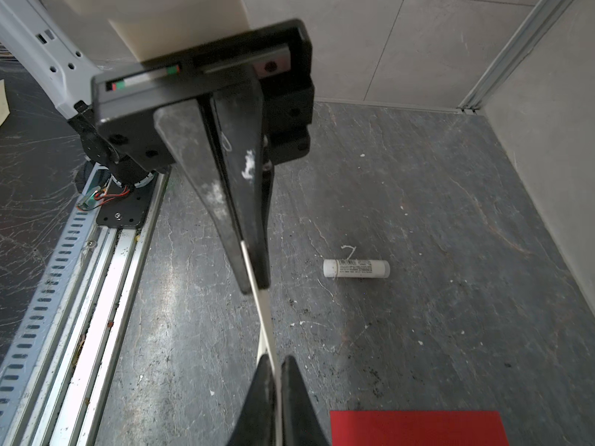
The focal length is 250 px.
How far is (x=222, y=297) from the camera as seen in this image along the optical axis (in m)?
0.356

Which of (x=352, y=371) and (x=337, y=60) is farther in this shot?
(x=337, y=60)

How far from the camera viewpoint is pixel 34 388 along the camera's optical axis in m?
0.273

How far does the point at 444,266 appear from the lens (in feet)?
1.426

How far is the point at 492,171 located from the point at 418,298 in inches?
13.65

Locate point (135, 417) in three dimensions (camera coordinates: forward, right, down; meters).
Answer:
(0.279, -0.191, 0.215)

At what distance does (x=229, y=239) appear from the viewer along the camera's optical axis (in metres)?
0.103

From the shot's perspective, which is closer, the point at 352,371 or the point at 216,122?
the point at 216,122

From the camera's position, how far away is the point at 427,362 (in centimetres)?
35.9

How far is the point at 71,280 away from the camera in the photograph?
1.094 feet

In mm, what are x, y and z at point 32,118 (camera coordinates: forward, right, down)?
(455, -527, -196)

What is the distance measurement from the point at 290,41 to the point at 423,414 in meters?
0.405

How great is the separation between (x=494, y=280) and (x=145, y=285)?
0.549 meters

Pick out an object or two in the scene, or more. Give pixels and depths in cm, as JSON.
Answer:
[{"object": "small white cylindrical glue-stick tube", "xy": [356, 268], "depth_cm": 38.3}, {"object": "envelope", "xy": [416, 426], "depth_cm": 32.0}]

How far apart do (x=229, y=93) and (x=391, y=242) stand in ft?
1.288

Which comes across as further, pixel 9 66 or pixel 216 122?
pixel 9 66

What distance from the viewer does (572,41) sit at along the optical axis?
514 mm

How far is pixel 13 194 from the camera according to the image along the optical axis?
1.238 ft
